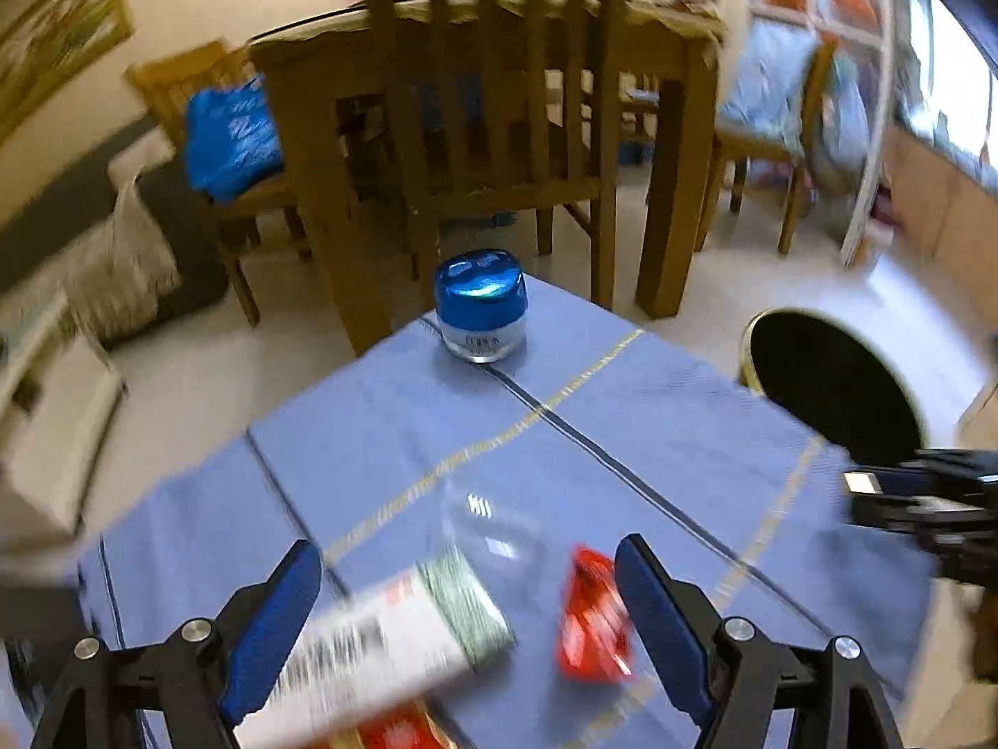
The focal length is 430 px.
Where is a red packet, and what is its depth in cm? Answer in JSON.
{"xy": [591, 652], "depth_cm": 13.3}
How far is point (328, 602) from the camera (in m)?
0.195
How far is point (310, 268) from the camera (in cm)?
130.9
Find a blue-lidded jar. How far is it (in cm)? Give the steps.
Location: (480, 285)
Endpoints: (437, 312), (526, 300)
Size in pixels = √((526 − 437)² + (312 − 300)²) = 90 px
Actual size ≈ 5.9 cm
Depth = focal length × actual size / size in pixels = 430 × 5.9 / 90 = 28.2 cm
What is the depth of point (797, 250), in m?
1.186
